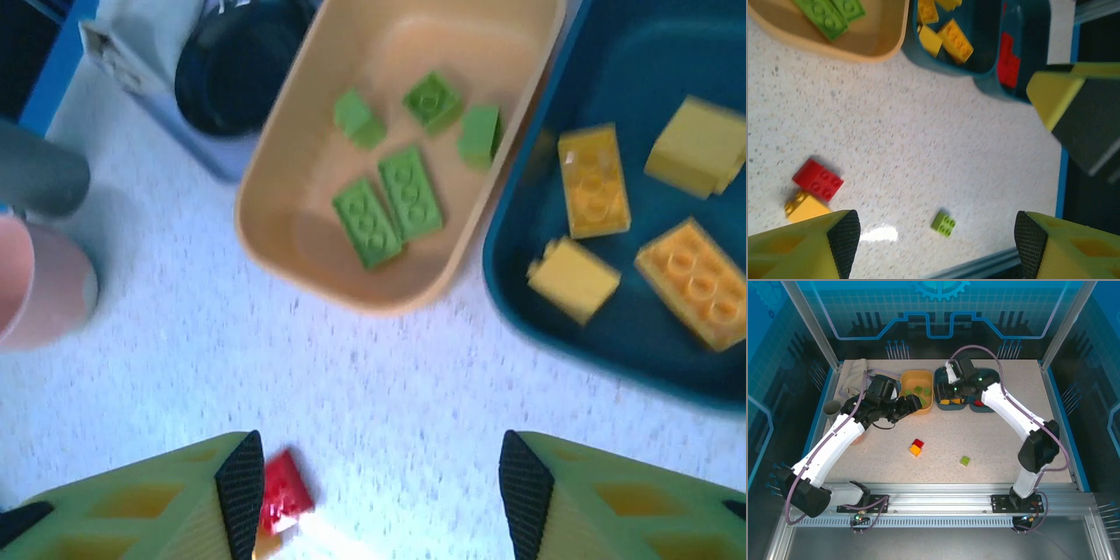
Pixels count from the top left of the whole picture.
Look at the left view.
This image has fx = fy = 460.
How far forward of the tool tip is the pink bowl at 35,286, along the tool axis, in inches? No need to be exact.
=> 10in.
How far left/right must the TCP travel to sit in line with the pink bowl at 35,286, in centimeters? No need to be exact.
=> Approximately 27cm to the left.
